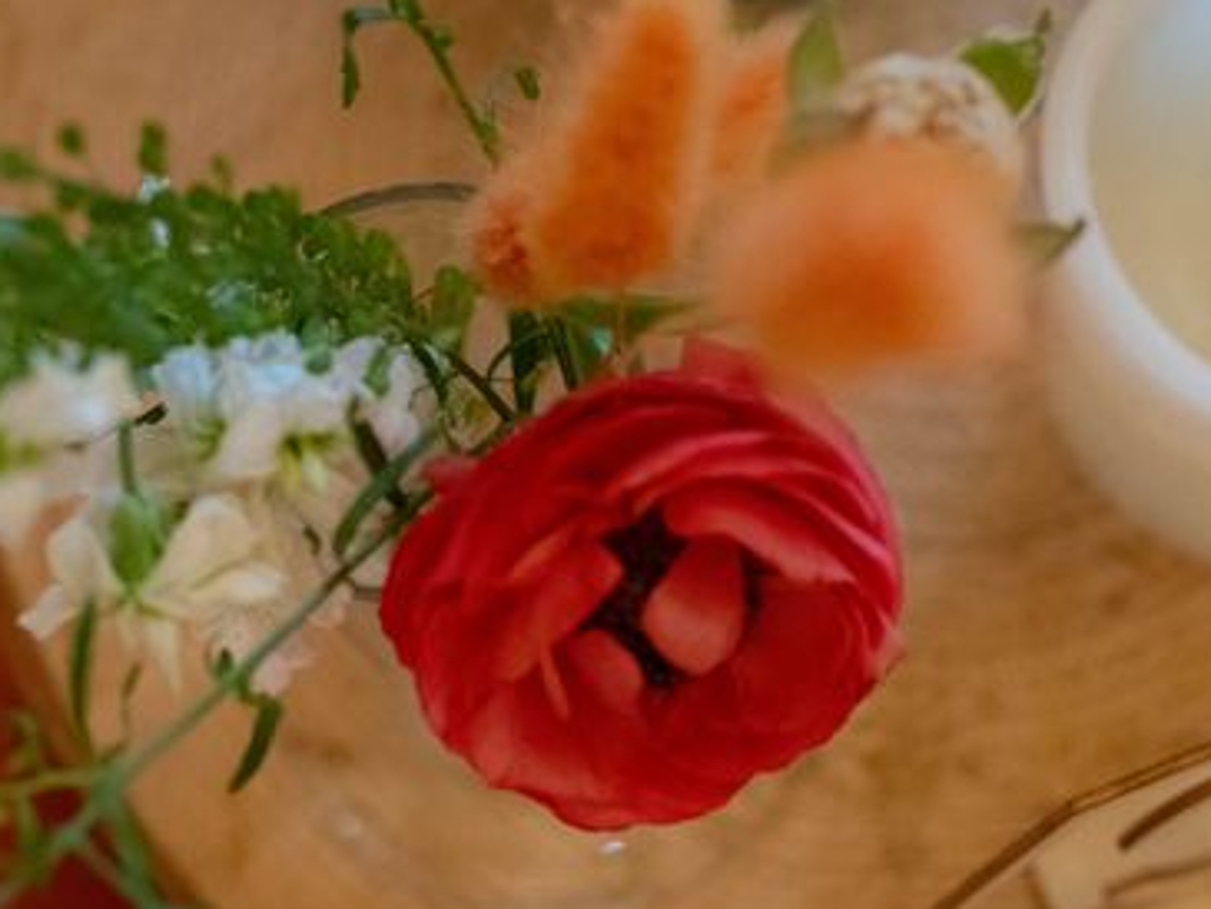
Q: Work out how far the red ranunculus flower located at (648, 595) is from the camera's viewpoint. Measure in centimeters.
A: 39.4 centimeters.
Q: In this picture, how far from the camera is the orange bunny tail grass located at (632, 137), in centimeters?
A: 35.8 centimeters.
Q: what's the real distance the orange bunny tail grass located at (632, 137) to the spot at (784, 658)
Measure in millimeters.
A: 67 millimeters.
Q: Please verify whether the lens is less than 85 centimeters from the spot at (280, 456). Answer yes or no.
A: Yes.
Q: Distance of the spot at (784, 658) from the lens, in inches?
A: 15.7 inches.
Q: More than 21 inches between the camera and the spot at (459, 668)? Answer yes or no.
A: No.
